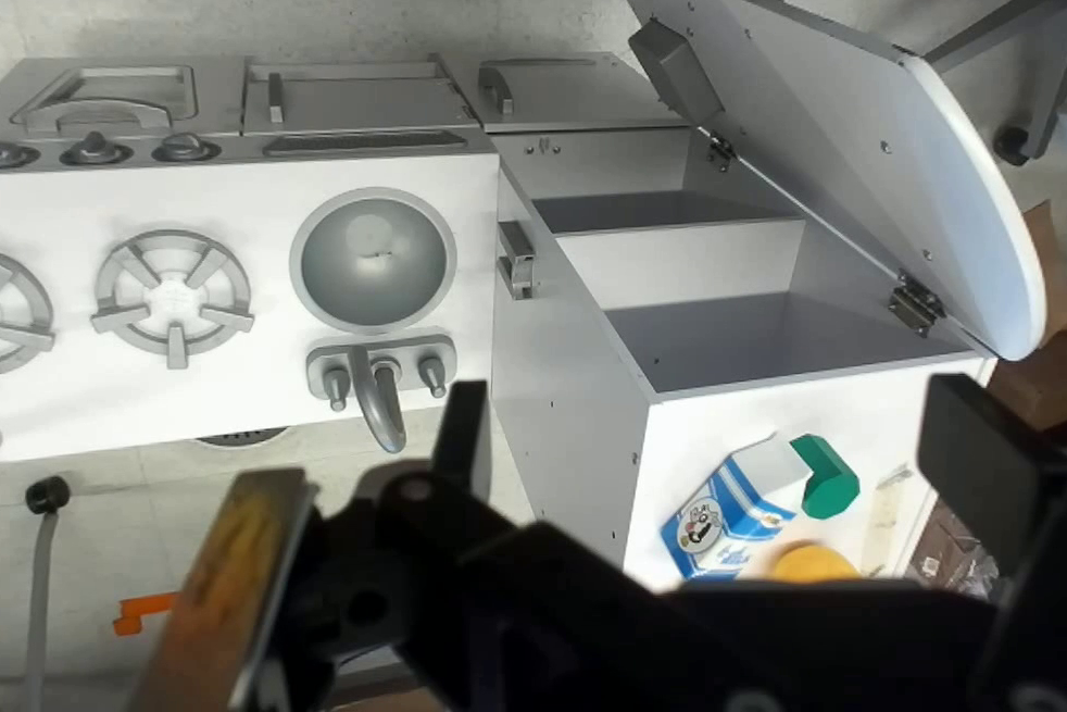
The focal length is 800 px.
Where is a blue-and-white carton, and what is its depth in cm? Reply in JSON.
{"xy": [737, 512], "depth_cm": 49.8}
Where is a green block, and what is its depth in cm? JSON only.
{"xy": [833, 485], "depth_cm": 51.0}
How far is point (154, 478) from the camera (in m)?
1.42
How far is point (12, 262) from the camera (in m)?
0.69
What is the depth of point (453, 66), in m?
1.11
